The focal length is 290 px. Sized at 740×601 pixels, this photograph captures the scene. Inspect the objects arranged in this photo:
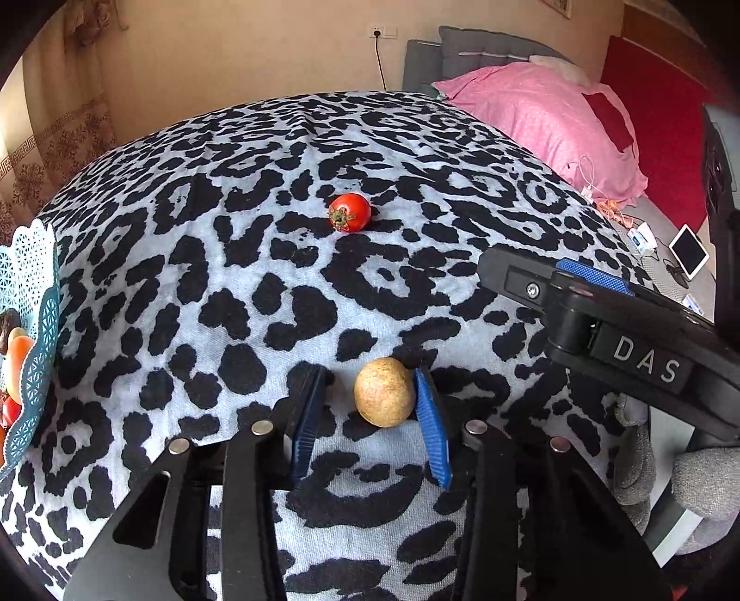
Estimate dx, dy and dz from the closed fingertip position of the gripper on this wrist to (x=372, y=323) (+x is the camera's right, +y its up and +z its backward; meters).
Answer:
(0.003, 0.024, -0.017)

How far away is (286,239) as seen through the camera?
7.01 inches

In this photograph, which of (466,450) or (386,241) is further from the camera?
(386,241)

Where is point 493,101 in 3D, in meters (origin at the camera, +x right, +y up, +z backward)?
(0.573, 0.917, -0.959)

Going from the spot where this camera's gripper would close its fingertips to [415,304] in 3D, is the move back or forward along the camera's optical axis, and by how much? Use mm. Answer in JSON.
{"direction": "forward", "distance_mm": 25}

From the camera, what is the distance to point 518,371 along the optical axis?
13.6 cm

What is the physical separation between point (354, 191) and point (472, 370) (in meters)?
0.16

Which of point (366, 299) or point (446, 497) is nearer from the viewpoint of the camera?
point (446, 497)

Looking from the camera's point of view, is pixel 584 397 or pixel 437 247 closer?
pixel 584 397

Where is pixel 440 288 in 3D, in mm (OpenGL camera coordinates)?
(43, 9, -164)

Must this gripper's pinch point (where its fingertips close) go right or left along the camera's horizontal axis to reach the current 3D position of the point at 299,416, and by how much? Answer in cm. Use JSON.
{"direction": "left", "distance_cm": 2.2}

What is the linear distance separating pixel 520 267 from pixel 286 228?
14.6 cm

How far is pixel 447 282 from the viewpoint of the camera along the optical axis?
6.55 inches

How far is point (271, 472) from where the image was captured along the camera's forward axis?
0.07 meters

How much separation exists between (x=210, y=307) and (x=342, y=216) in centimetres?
9.6

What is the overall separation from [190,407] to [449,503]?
125 mm

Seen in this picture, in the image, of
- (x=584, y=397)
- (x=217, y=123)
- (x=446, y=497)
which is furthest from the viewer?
(x=217, y=123)

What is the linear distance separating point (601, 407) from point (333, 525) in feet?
0.53

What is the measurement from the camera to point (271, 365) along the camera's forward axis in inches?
5.08

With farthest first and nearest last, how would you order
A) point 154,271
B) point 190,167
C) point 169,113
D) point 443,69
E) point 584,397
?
point 443,69
point 169,113
point 190,167
point 154,271
point 584,397

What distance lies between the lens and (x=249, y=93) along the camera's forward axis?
3.550 ft

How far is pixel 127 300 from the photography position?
139mm

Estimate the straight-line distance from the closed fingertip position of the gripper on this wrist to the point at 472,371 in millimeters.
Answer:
54

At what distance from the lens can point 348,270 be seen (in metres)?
0.17

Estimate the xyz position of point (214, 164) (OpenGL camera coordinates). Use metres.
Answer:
(-0.149, 0.135, -0.225)

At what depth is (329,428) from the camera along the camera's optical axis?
0.12 m

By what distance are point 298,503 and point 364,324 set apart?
93 millimetres
